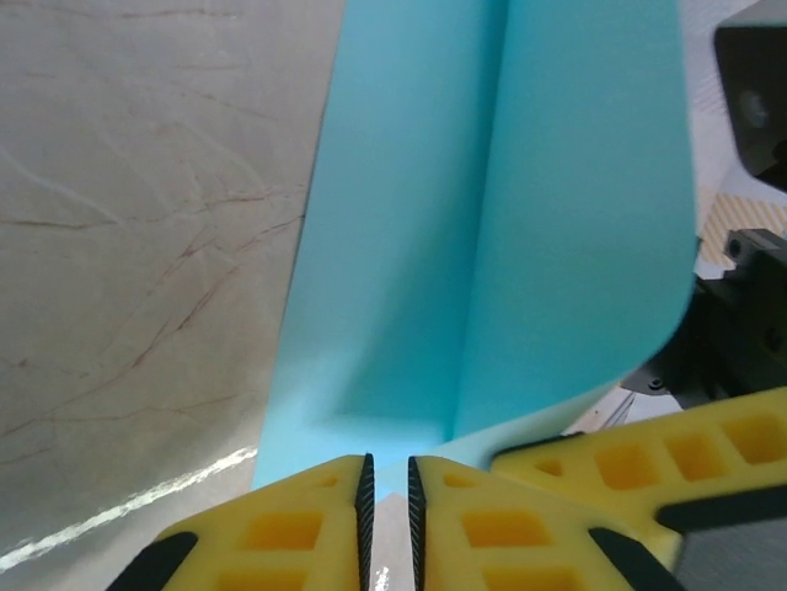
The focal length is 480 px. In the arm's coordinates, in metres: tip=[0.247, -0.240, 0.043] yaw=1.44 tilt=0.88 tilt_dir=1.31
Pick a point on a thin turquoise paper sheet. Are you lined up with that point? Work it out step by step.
Thin turquoise paper sheet: pixel (370, 294)
Where the gripper would land if it went straight down: (293, 413)
Error right in the picture ≈ 0.025 m
Error up in the picture ≈ 0.019 m
Picture right, in the arm's axes = (cos(yaw), sin(yaw)) = (cos(1.44), sin(1.44)) = (0.130, 0.991)
Picture up, in the arm's axes = (-sin(yaw), cos(yaw)) = (-0.991, 0.130)
Move = error right × picture right + error up × picture up = 0.025 × (0.130, 0.991) + 0.019 × (-0.991, 0.130) = (-0.016, 0.027) m
New position = tip + move = (0.247, -0.240) + (-0.016, 0.027) = (0.231, -0.213) m
Length of the move = √((-0.016)² + 0.027²) = 0.031 m
Lined up (within 0.02 m)? 0.031 ≥ 0.02, so no
